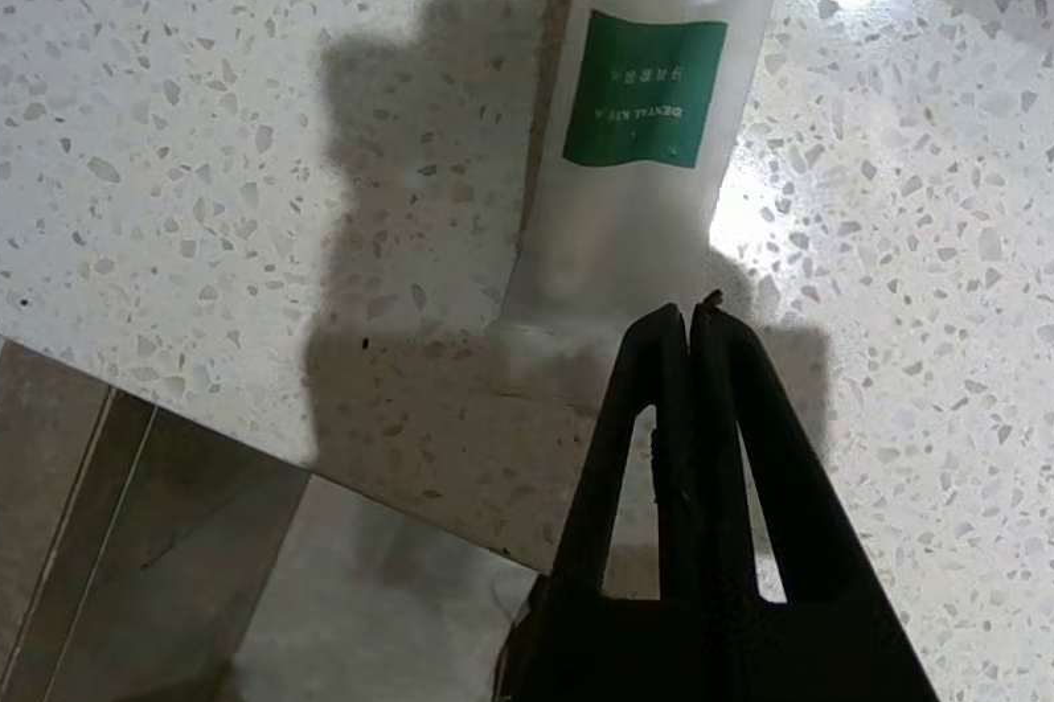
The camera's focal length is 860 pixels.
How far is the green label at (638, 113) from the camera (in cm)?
15.1
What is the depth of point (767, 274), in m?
0.19
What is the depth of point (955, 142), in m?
0.18
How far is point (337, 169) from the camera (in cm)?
18.6
